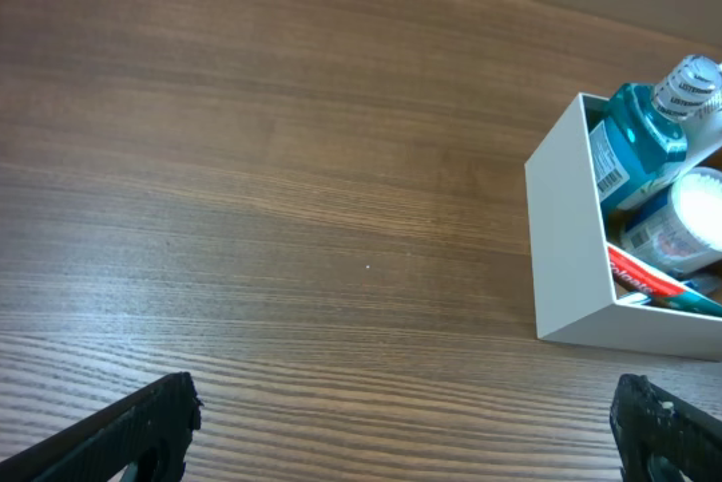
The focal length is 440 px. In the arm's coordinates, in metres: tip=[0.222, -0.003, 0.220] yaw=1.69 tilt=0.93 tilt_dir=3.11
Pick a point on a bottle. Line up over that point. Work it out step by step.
Bottle: at (638, 139)
Going straight down, the gripper lands at: (337, 437)
Gap right in the picture ≈ 0.198 m
Gap up in the picture ≈ 0.200 m
Picture right, in the arm's axes = (cos(yaw), sin(yaw)) = (cos(1.69), sin(1.69)) = (-0.119, 0.993)
Picture up, in the arm's axes = (-sin(yaw), cos(yaw)) = (-0.993, -0.119)
Move = gap right × picture right + gap up × picture up = 0.198 × (-0.119, 0.993) + 0.200 × (-0.993, -0.119) = (-0.222, 0.173) m
Target = tip + move = (0.222, -0.003) + (-0.222, 0.173) = (0.000, 0.170) m
Distance to move = √((-0.222)² + 0.173²) = 0.281 m
Lined up to begin with (within 0.02 m)? 0.281 ≥ 0.02, so no
